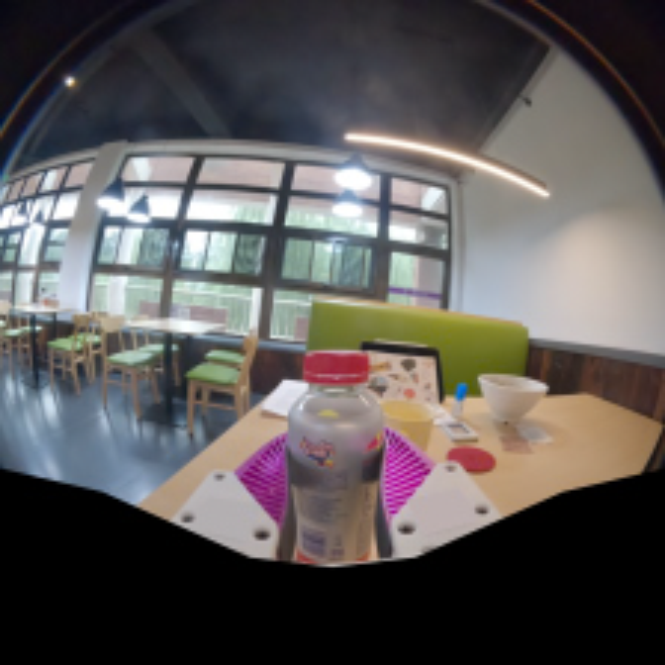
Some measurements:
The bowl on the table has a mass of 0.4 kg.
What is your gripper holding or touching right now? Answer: A bottle with a red cap
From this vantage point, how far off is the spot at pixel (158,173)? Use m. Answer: 2.52 metres
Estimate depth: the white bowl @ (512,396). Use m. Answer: 0.44 metres
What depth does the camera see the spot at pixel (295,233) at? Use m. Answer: 2.96 metres
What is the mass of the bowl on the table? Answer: 0.4 kg
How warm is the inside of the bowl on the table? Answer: I can't tell that from the photo
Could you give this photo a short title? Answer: A Table by the Green Bench
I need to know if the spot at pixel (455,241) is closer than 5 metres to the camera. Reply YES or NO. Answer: YES
